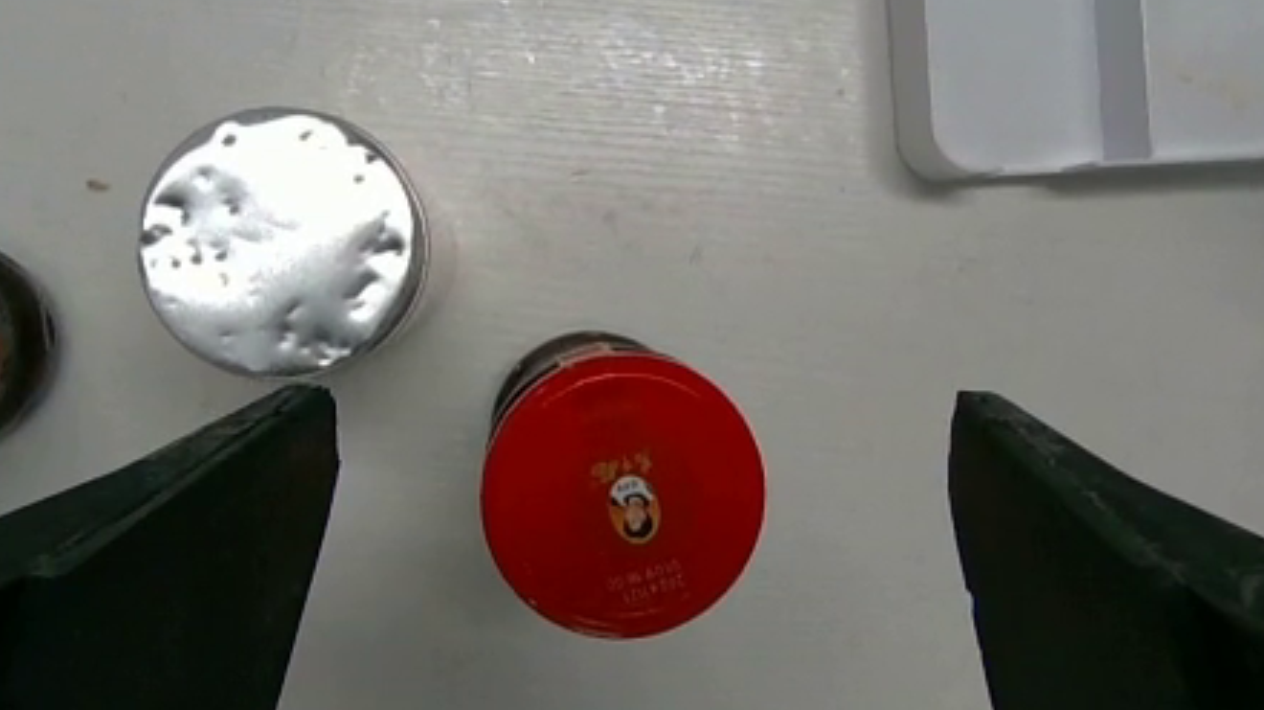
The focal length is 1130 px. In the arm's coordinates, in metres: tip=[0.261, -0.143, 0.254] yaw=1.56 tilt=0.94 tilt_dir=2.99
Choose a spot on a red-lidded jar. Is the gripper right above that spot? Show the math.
Red-lidded jar: at (624, 464)
Where the gripper would land: (563, 380)
Error right in the image: about 0.013 m
Error up in the image: about -0.019 m
Image right, in the arm's axes = (cos(yaw), sin(yaw)) = (cos(1.56), sin(1.56)) = (0.011, 1.000)
Image up, in the arm's axes = (-sin(yaw), cos(yaw)) = (-1.000, 0.011)
Move = error right * image right + error up * image up = 0.013 * (0.011, 1.000) + (-0.019) * (-1.000, 0.011) = (0.019, 0.013) m
New position = tip + move = (0.261, -0.143) + (0.019, 0.013) = (0.280, -0.130) m
Length of the move = sqrt(0.019^2 + 0.013^2) = 0.023 m
Lined up (within 0.02 m)? 0.023 >= 0.02, so no
